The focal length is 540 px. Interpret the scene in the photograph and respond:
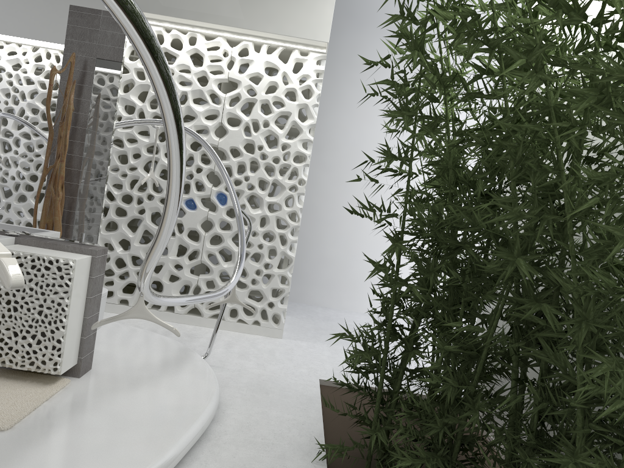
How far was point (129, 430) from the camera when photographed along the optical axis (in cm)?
291

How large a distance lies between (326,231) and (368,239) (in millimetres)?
655

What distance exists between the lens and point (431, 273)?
296cm

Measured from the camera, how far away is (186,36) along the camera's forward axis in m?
5.72

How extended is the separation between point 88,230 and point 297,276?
4800mm

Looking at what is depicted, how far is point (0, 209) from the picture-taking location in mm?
3569

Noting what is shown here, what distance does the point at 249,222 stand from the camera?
15.5ft

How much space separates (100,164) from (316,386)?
2457 millimetres

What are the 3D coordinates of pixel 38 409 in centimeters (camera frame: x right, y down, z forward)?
(-151, 97, 299)

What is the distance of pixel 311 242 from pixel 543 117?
6.03 m

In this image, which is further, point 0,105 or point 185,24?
point 185,24

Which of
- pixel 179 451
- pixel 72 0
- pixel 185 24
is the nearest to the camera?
pixel 179 451

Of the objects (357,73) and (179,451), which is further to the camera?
(357,73)

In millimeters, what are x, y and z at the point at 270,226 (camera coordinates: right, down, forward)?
(-452, -76, 5849)

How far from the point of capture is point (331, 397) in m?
4.48

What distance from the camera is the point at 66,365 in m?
3.34

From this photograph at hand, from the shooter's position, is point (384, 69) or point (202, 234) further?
point (384, 69)

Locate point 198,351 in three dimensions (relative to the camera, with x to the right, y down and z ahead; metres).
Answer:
(-1.05, 1.09, 4.98)

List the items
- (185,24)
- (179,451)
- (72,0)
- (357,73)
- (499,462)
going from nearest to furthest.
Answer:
(499,462) < (179,451) < (72,0) < (185,24) < (357,73)

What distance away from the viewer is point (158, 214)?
274 inches

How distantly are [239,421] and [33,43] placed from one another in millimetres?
2819

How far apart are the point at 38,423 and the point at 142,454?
2.03ft

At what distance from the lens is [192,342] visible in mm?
5259
